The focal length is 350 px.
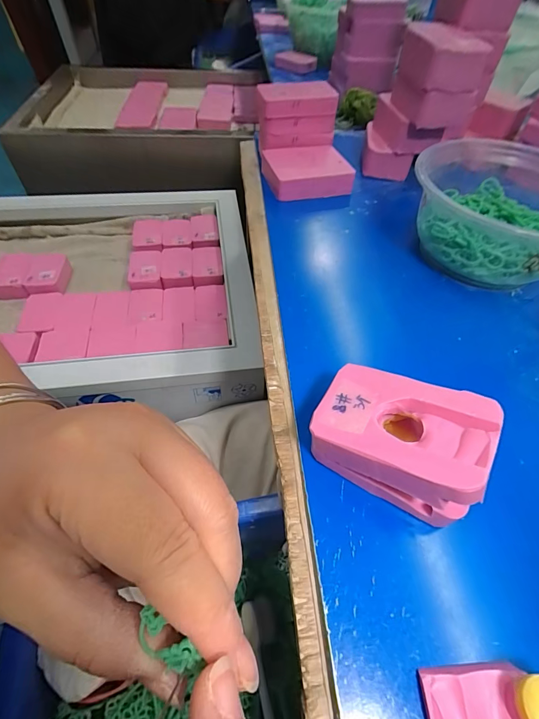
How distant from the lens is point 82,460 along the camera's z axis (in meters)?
0.095

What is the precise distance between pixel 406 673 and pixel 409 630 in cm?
1.3

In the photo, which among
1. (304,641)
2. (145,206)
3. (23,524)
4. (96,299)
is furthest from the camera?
(145,206)

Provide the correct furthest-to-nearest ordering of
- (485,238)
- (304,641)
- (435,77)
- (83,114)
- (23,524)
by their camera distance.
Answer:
(83,114) → (435,77) → (485,238) → (304,641) → (23,524)

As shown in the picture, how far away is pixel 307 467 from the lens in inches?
6.89

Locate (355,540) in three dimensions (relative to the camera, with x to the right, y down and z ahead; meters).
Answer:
(0.038, 0.080, 0.156)

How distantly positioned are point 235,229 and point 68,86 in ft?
1.808

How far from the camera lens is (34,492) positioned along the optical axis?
0.091m

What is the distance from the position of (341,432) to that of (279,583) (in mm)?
159

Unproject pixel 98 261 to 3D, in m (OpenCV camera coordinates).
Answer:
(-0.275, -0.158, 0.570)

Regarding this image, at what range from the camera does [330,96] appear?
1.071 ft

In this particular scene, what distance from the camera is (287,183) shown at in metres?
0.319

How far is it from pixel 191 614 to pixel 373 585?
8.8cm

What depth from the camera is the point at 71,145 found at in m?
0.663

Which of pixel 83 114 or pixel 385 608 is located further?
pixel 83 114

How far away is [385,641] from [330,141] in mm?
403

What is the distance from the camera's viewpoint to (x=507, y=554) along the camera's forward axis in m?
0.155

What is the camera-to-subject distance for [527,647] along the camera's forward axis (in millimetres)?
136

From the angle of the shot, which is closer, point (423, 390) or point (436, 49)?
point (423, 390)

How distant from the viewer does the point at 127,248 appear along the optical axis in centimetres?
59.6

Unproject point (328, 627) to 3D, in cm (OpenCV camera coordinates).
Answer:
(2.3, 10.4, 13.7)

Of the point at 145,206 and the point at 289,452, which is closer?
the point at 289,452

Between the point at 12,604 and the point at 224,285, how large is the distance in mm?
466
